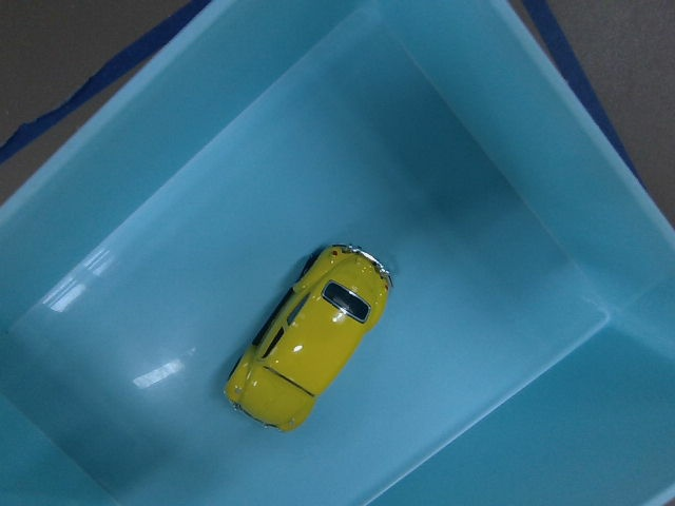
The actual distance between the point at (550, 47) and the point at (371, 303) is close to 16.4 centimeters.
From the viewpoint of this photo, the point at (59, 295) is 27.5 centimeters away.
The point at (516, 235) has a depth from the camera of 27.1 centimeters.
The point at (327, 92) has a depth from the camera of 25.8 centimeters.
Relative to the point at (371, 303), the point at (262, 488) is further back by 4.0 centimeters.
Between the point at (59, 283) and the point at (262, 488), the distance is 17.1 centimeters.
